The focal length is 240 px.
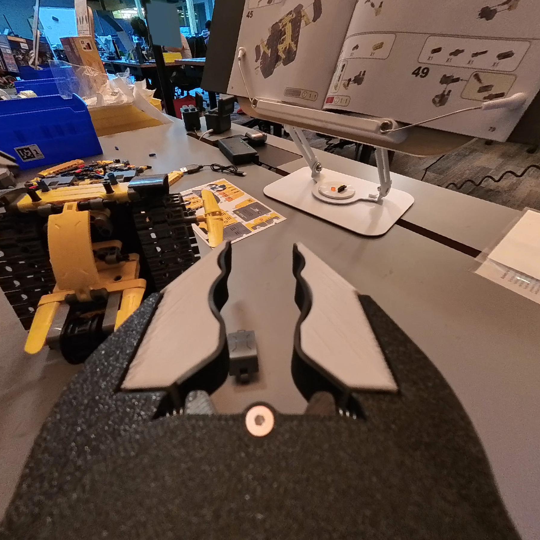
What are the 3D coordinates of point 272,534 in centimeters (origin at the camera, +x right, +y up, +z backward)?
(0.0, -4.2, -3.9)

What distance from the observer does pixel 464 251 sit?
31.9 cm

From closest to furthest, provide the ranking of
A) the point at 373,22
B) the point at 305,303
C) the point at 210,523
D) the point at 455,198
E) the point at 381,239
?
the point at 210,523 < the point at 305,303 < the point at 373,22 < the point at 381,239 < the point at 455,198

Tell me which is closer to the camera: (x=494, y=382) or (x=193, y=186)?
(x=494, y=382)

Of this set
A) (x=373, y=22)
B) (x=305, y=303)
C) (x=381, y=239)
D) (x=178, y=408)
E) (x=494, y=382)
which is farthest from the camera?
(x=381, y=239)

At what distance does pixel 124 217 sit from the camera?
0.195 metres

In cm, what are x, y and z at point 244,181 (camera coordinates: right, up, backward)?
(-5.0, 17.6, -47.5)

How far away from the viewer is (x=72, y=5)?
15.354ft

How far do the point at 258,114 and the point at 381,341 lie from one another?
14.99 inches

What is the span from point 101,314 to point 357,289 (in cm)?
24.0

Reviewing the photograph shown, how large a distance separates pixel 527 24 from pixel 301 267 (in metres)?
0.249

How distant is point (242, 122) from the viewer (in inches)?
135.07

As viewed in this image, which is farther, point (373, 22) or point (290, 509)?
point (373, 22)

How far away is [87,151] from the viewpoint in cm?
57.0

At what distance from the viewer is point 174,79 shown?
11.025ft

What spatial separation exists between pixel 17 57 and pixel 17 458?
3046 millimetres

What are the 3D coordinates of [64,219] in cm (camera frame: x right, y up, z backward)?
(-13.9, 3.5, -15.9)

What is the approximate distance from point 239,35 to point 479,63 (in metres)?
0.319

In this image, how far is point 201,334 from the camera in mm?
76

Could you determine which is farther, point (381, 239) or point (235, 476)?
point (381, 239)

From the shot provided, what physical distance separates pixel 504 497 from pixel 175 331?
0.727ft

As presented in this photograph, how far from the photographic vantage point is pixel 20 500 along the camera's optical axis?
0.046 meters

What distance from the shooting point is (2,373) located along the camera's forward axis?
0.669 ft
